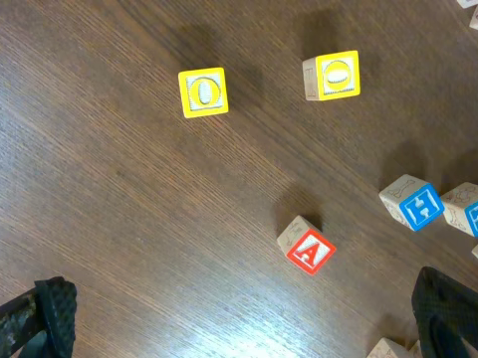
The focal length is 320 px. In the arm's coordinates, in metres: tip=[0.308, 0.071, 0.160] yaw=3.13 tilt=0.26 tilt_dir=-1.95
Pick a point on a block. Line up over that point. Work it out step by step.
Block: at (330, 70)
Where the gripper would land: (212, 176)
Gap right in the image ≈ 0.079 m
Gap up in the image ≈ 0.080 m
Image right, in the arm's axes = (cos(yaw), sin(yaw)) = (cos(3.13), sin(3.13)) = (-1.000, 0.012)
Image up, in the arm's axes = (-sin(yaw), cos(yaw)) = (-0.012, -1.000)
Move = gap right * image right + gap up * image up = 0.079 * (-1.000, 0.012) + 0.080 * (-0.012, -1.000) = (-0.080, -0.079) m
New position = tip + move = (0.308, 0.071) + (-0.080, -0.079) = (0.228, -0.008) m
Distance to move = sqrt((-0.080)^2 + (-0.079)^2) = 0.112 m
Already lined up (within 0.02 m)? 0.112 >= 0.02, so no
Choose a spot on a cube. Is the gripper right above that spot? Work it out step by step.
Cube: at (409, 198)
Where the gripper would land: (212, 176)
Gap right in the image ≈ 0.151 m
Gap up in the image ≈ -0.012 m
Image right, in the arm's axes = (cos(yaw), sin(yaw)) = (cos(3.13), sin(3.13)) = (-1.000, 0.012)
Image up, in the arm's axes = (-sin(yaw), cos(yaw)) = (-0.012, -1.000)
Move = gap right * image right + gap up * image up = 0.151 * (-1.000, 0.012) + (-0.012) * (-0.012, -1.000) = (-0.151, 0.014) m
New position = tip + move = (0.308, 0.071) + (-0.151, 0.014) = (0.157, 0.085) m
Distance to move = sqrt((-0.151)^2 + 0.014^2) = 0.152 m
Lined up (within 0.02 m)? 0.152 >= 0.02, so no
